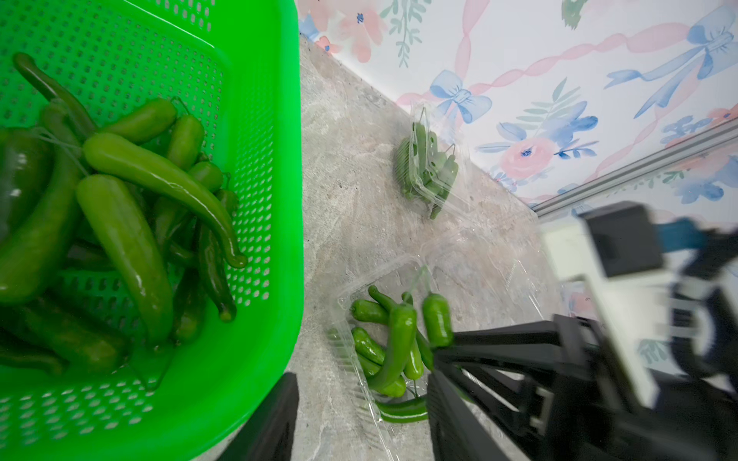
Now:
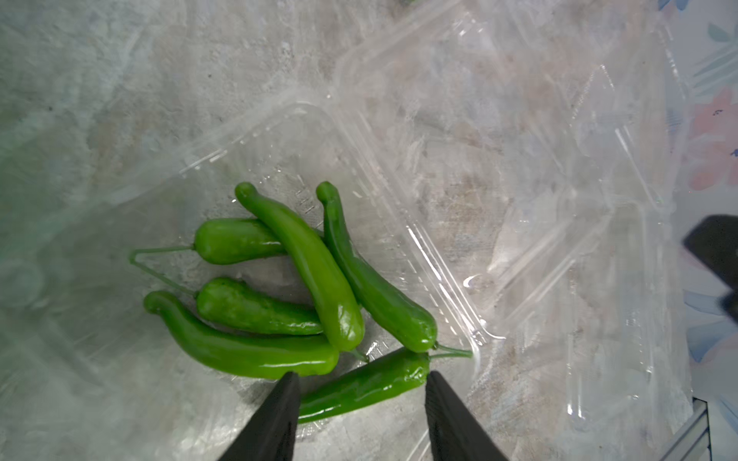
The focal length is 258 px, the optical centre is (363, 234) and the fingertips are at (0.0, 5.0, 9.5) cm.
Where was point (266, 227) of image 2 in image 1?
[387, 319]
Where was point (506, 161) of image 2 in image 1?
[475, 301]
